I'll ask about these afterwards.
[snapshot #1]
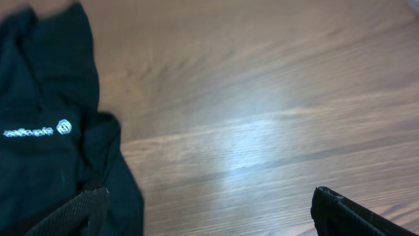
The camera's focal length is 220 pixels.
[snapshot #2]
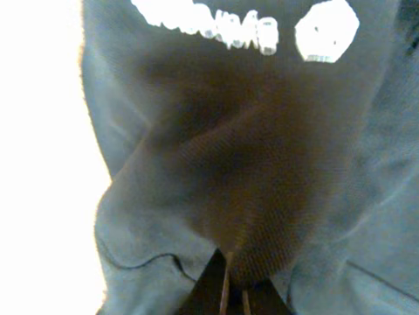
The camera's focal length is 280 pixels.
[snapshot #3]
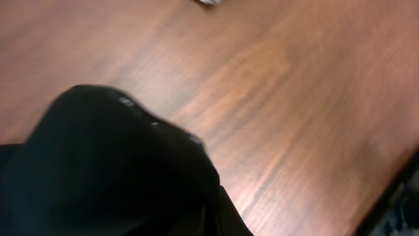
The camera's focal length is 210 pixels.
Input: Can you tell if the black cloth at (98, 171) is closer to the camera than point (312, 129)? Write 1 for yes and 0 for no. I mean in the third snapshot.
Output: 1
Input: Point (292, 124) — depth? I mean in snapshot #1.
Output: Approx. 13.0 inches.
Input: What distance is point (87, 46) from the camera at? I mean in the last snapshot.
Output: Approx. 11.4 inches.
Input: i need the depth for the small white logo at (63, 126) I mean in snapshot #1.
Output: Approx. 11.6 inches.
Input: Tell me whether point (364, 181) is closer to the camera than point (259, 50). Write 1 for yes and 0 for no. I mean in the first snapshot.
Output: 1
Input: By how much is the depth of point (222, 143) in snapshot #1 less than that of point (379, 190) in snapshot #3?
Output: 2.6 inches.
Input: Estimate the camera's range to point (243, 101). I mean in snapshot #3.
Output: Approx. 13.3 inches.
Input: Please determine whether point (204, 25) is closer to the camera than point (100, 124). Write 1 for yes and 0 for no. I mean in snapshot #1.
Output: 0
